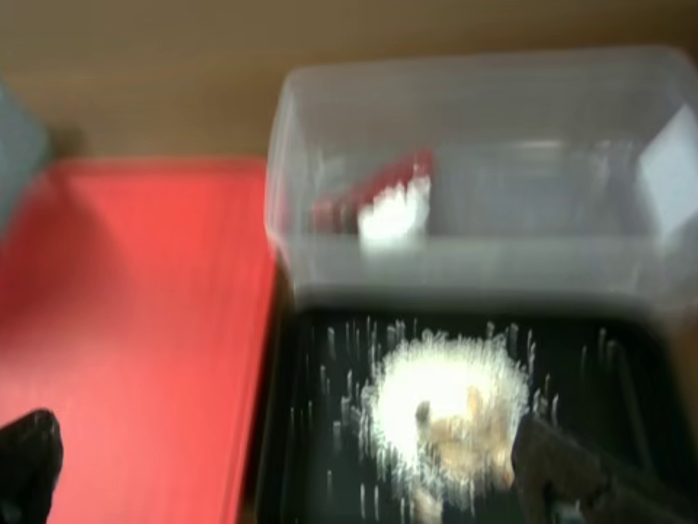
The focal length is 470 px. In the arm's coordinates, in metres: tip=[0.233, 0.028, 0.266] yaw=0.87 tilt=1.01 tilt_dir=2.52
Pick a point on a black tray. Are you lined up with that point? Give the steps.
Black tray: at (621, 415)
Going straight down, the gripper lands: below the picture
Offset right in the picture ~ 0.205 m
Offset up in the picture ~ 0.068 m
Picture right, in the arm's axes = (cos(yaw), sin(yaw)) = (cos(0.87), sin(0.87)) = (0.645, 0.764)
Picture up, in the arm's axes = (-sin(yaw), cos(yaw)) = (-0.764, 0.645)
Move = offset right * picture right + offset up * picture up = 0.205 * (0.645, 0.764) + 0.068 * (-0.764, 0.645) = (0.080, 0.200) m
Goal = tip + move = (0.233, 0.028) + (0.080, 0.200) = (0.313, 0.228) m
Length of the move = sqrt(0.080**2 + 0.200**2) = 0.215 m
Lined up (within 0.02 m)? 0.215 >= 0.02, so no
